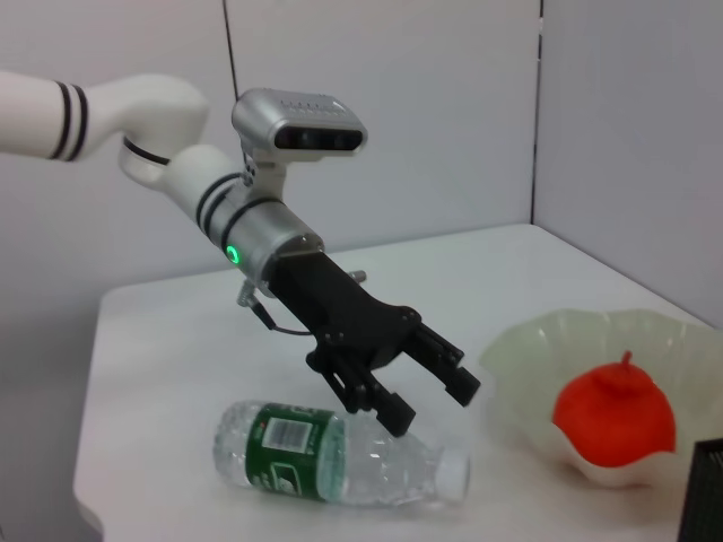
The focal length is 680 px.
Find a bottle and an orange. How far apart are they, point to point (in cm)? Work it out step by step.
Bottle: pixel (328, 456), depth: about 46.1 cm
Orange: pixel (616, 411), depth: about 47.5 cm
Offset in the image plane: about 20.0 cm
Depth offset = 47.5 - 46.1 = 1.4 cm
Distance = sqrt(offset in the image plane^2 + depth offset^2) = sqrt(20.0^2 + 1.4^2) = 20.0 cm
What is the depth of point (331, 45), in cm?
83.9
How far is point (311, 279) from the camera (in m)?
0.466
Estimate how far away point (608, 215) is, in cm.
82.4
